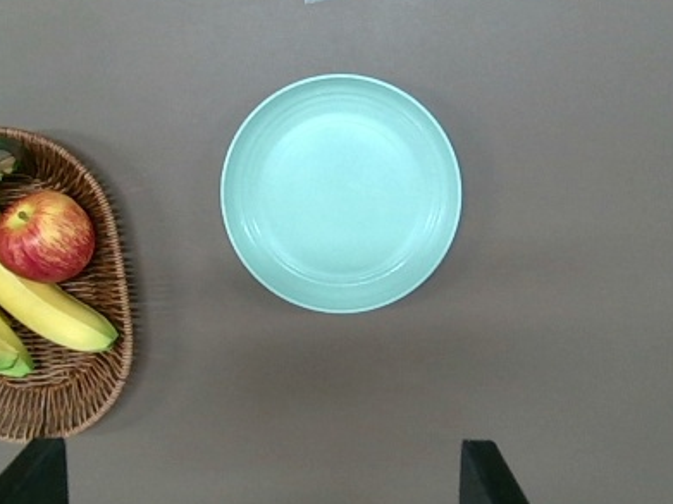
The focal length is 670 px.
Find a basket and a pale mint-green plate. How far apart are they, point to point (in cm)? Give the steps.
Basket: pixel (55, 401), depth ~ 59.4 cm
Pale mint-green plate: pixel (339, 195), depth ~ 56.6 cm
Difference across the image ~ 31.3 cm
Depth difference = 59.4 - 56.6 = 2.8 cm
Total distance = sqrt(difference across the image**2 + depth difference**2) = sqrt(31.3**2 + 2.8**2) = 31.4 cm
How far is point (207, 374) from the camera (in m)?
0.601
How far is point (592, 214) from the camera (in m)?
0.558
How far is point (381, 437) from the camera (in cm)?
59.7
